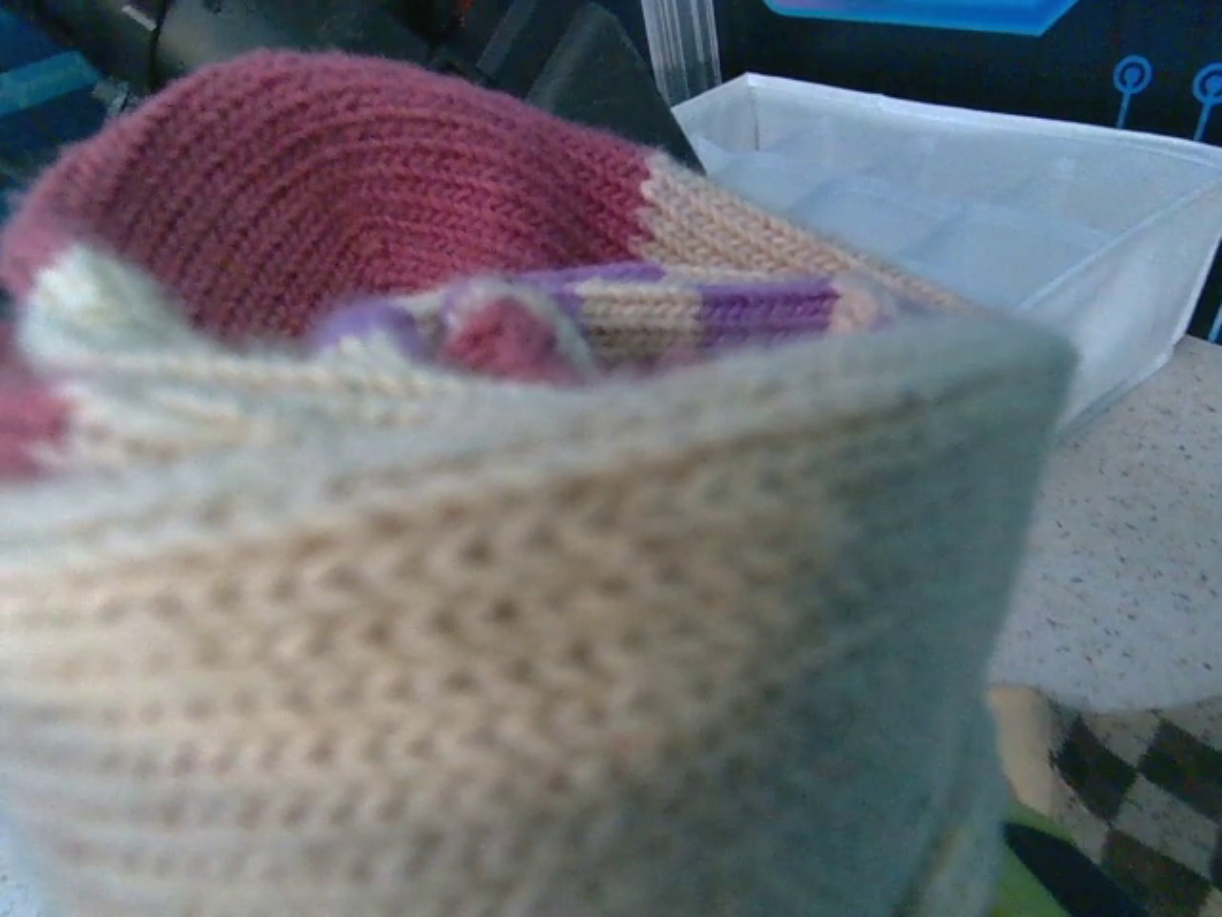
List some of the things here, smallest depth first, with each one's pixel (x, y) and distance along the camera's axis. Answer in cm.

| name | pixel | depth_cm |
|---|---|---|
| checkered cloth | [1142, 797] | 23.8 |
| white fabric storage box | [1108, 239] | 31.4 |

